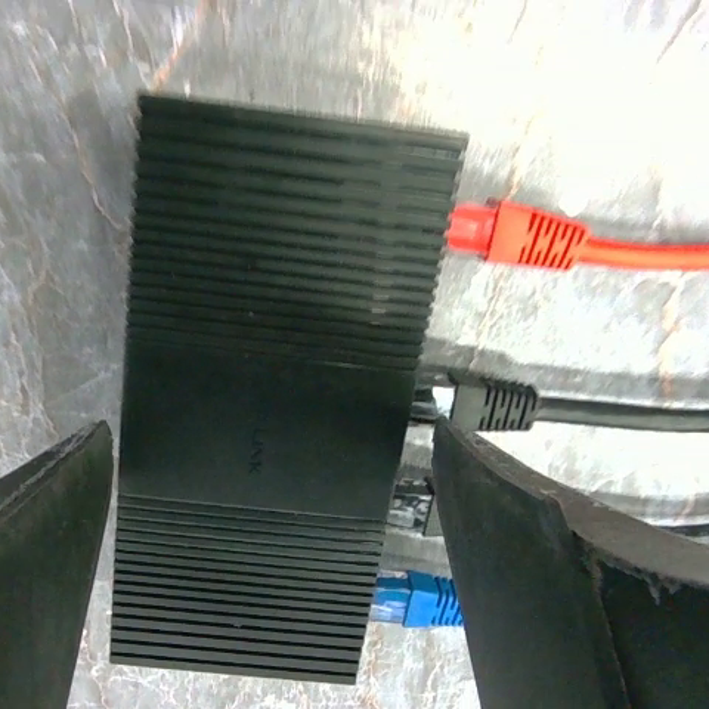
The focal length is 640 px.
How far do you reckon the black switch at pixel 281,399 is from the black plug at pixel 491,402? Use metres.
0.053 metres.
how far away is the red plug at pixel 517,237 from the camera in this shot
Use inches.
5.6 inches.
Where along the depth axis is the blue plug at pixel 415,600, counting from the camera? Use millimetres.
172 millimetres.
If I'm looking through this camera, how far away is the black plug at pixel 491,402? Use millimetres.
155 millimetres.
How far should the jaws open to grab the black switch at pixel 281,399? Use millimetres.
64 millimetres.
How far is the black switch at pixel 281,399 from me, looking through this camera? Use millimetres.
143 millimetres.
